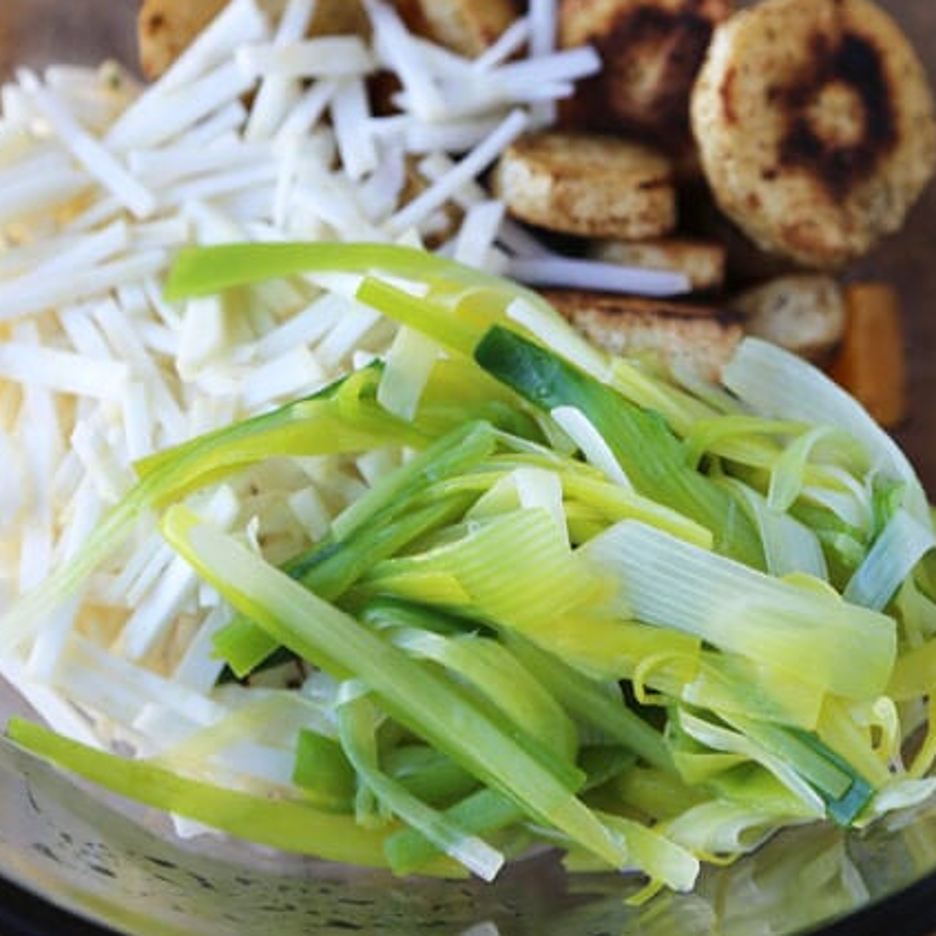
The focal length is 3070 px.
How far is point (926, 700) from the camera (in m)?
0.50
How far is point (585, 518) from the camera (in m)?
0.48
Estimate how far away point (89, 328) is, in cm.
53.4
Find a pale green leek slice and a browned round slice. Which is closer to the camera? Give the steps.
Pale green leek slice: pixel (388, 680), depth ~ 48.1 cm
Browned round slice: pixel (815, 122), depth ~ 54.6 cm
Depths: 48.1 < 54.6
Closer: pale green leek slice
